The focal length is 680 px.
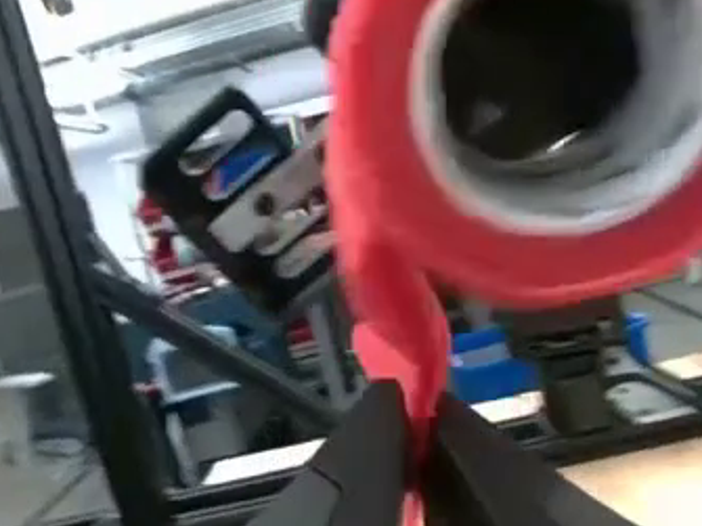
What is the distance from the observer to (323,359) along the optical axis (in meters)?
2.446

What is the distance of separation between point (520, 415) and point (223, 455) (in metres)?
1.902

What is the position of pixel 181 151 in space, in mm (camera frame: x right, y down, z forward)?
(-44, -29, 176)

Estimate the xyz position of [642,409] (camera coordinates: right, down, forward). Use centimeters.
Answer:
(22.0, 11.1, 50.3)

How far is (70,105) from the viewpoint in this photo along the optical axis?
4264mm

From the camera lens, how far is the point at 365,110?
66 millimetres

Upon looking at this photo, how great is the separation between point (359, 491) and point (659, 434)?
489 mm

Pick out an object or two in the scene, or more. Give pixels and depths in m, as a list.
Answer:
- roll [577, 105]: 0.094 m

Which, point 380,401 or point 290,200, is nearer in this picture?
point 380,401

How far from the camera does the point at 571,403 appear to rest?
1.648 ft

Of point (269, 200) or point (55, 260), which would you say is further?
point (55, 260)

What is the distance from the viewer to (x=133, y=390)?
0.528 m

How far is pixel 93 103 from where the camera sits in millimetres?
4274

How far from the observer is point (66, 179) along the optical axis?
511 millimetres

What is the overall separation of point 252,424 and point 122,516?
1.854 metres

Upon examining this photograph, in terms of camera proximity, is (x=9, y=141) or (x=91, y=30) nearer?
(x=9, y=141)

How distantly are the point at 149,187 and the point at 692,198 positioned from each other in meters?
0.136

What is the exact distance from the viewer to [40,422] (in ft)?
8.273
